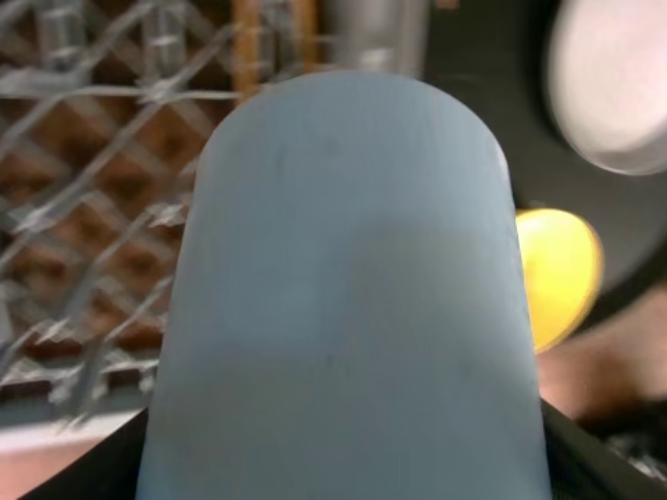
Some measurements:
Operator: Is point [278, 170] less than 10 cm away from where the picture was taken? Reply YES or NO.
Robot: YES
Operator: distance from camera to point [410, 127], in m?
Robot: 0.078 m
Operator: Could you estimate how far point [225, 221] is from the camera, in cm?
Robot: 7.5 cm
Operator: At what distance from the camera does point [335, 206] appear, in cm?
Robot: 7.0 cm
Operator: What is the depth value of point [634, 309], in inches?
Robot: 17.5 in
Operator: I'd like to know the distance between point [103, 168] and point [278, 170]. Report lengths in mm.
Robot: 238 mm
